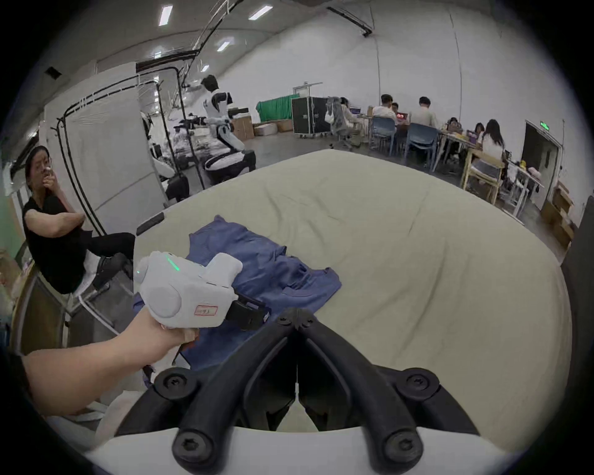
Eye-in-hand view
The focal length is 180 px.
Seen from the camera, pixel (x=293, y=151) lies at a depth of 3.57 m.
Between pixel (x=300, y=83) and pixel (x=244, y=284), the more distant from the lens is pixel (x=300, y=83).
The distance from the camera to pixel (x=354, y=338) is 0.26 m.
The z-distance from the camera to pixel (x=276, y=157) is 3.30 m.
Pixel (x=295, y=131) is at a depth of 4.86 m.
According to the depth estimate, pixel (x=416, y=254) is 0.39 m from the camera.
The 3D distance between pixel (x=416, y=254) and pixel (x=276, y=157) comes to 3.43 m.
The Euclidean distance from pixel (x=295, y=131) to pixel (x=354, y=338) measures 5.78 m.
